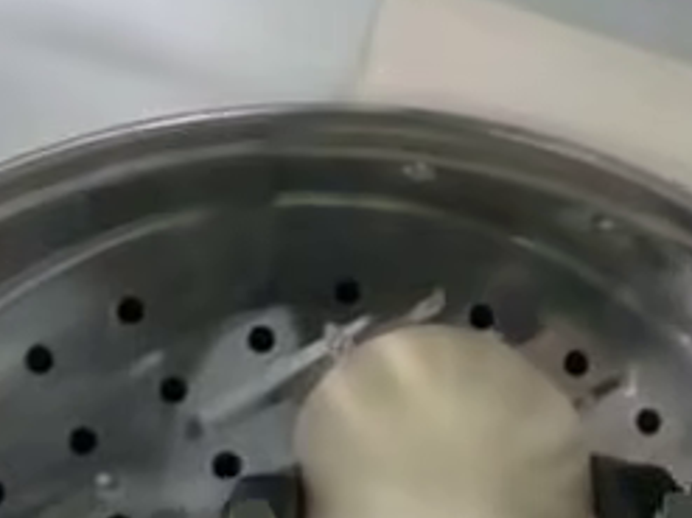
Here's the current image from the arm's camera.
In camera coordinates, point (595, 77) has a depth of 190mm.
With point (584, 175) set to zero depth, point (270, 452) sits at 58mm.
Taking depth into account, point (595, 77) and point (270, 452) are 128mm apart.
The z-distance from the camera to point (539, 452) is 226mm.
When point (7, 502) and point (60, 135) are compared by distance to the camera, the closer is point (7, 502).
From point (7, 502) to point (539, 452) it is 129mm.
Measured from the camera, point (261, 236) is 245mm away.
